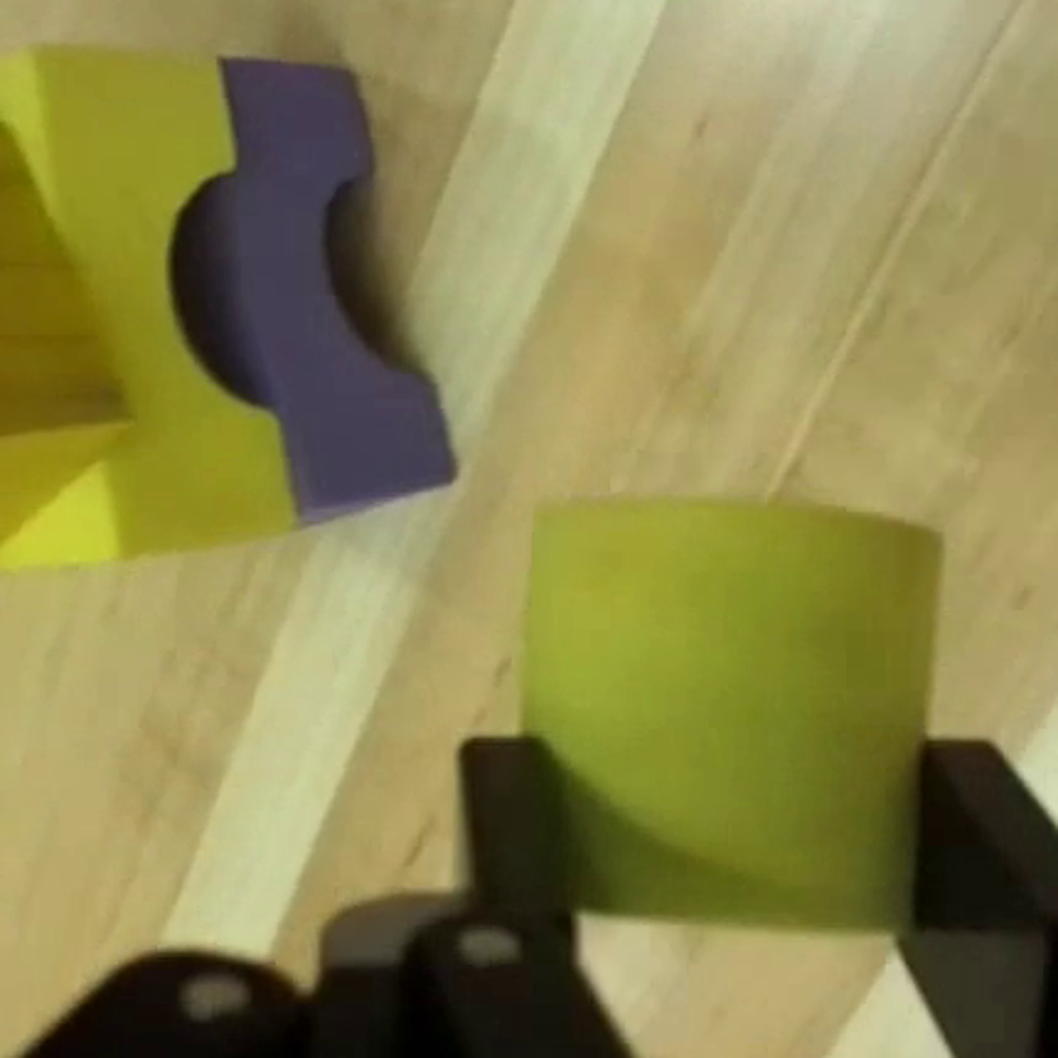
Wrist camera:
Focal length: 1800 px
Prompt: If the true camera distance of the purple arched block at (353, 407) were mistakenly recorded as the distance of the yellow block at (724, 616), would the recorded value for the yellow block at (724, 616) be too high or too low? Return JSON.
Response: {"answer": "too high"}

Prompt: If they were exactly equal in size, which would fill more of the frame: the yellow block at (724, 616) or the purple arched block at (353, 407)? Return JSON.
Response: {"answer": "the yellow block"}

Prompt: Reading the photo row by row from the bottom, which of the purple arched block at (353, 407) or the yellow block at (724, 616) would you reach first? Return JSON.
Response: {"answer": "the yellow block"}

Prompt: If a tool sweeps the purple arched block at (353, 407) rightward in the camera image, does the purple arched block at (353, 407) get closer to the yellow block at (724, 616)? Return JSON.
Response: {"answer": "yes"}

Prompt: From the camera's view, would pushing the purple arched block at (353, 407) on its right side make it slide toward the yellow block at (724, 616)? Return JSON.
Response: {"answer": "no"}

